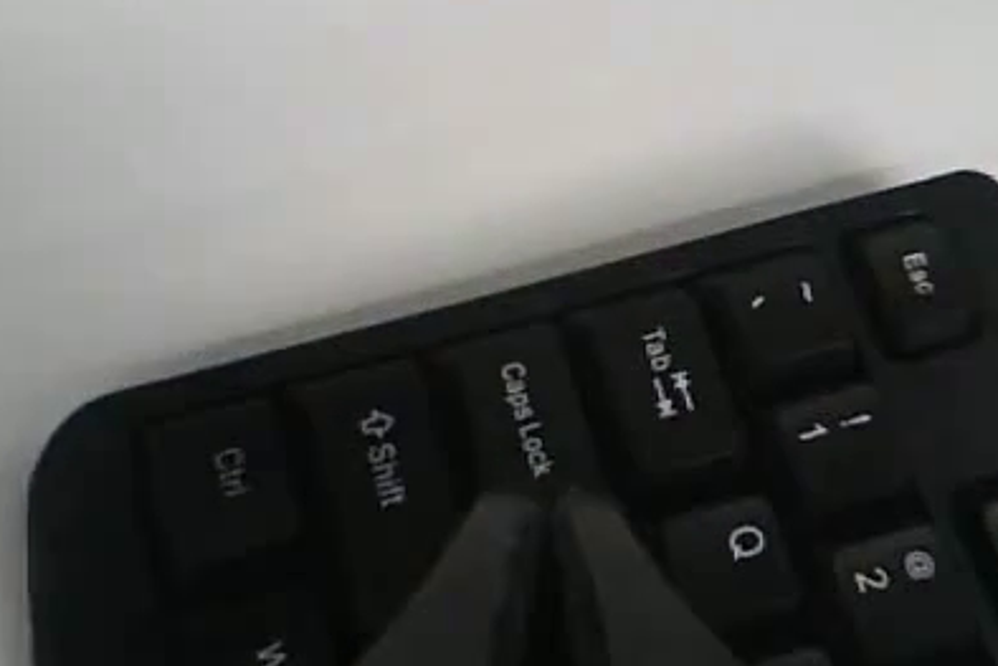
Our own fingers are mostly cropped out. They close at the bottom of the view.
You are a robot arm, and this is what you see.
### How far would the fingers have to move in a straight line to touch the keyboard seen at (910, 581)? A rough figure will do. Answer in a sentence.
The distance separating the keyboard seen at (910, 581) from the fingertips is 2 in.

